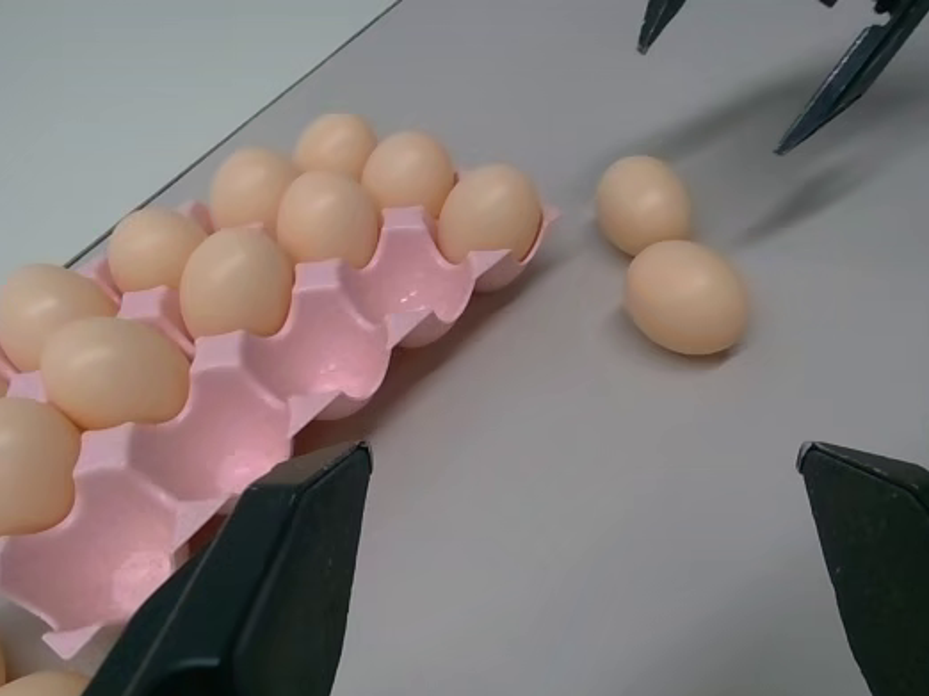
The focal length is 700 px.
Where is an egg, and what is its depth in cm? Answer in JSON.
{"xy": [684, 298], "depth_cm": 23.8}
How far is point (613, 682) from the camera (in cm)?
18.0
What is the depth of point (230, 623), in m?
0.060
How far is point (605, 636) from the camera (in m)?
0.189
